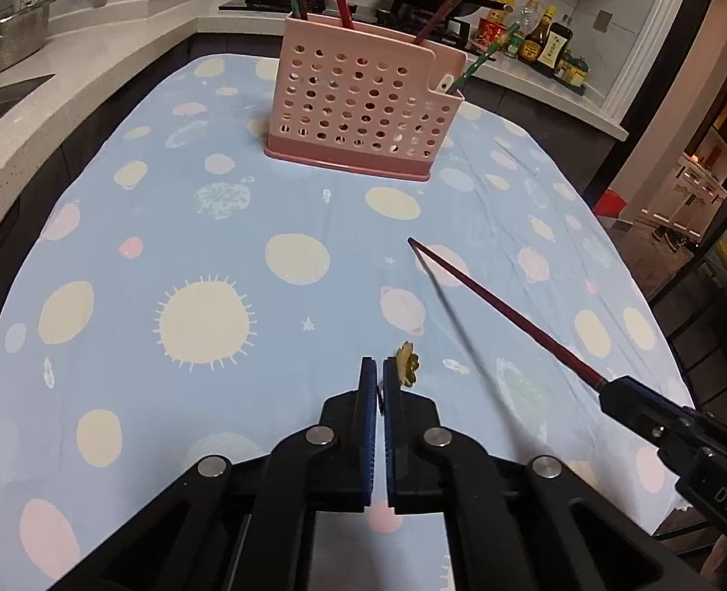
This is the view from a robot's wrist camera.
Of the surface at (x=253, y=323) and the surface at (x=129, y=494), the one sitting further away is the surface at (x=253, y=323).
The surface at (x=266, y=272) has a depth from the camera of 24.3 centimeters.
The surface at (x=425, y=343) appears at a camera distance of 24.0 centimeters.
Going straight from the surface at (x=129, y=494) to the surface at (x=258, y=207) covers 23.5 centimeters.
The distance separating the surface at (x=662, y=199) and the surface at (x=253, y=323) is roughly 340.8 centimeters.
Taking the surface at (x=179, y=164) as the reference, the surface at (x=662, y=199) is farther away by 186.2 centimeters.
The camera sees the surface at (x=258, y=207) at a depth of 27.9 centimeters.
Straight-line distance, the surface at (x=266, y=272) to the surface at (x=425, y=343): 12.2 centimeters.
